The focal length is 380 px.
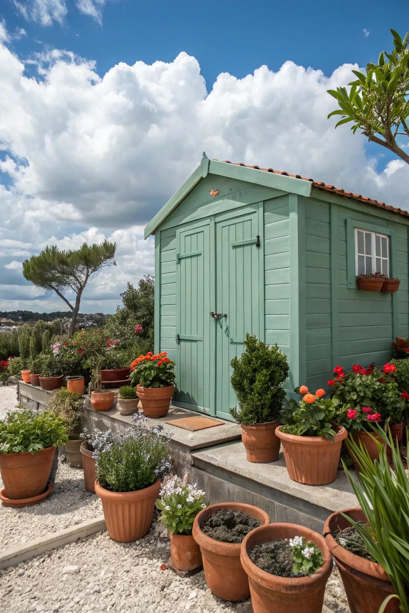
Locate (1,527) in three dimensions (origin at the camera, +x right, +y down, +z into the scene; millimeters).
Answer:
(-1992, 2176, 3725)

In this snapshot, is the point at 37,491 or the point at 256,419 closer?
the point at 256,419

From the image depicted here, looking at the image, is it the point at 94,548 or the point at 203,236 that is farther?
the point at 203,236

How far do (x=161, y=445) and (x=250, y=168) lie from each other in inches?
124

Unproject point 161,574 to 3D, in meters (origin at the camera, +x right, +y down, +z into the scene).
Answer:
(-0.32, 1.99, 2.81)

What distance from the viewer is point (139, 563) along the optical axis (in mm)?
2965

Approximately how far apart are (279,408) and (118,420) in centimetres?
231

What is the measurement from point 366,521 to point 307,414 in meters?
0.94

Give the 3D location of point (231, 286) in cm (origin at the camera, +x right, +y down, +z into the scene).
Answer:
(33, -25, 468)

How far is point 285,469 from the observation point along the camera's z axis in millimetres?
3287

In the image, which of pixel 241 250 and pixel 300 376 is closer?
pixel 300 376

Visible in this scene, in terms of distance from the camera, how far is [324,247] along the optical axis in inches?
166

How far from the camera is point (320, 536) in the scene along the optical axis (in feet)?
7.13

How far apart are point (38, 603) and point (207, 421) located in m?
2.41

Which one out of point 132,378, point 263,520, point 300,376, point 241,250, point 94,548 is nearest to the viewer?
point 263,520

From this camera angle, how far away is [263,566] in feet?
6.73

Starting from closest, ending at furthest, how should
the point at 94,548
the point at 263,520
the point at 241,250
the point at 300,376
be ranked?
the point at 263,520 → the point at 94,548 → the point at 300,376 → the point at 241,250

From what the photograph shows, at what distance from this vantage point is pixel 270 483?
2.98 meters

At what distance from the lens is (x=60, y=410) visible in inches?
219

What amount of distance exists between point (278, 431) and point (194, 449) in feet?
3.17

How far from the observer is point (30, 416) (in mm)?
4547

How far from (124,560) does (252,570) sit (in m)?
1.49

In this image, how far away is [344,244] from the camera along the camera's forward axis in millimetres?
4461
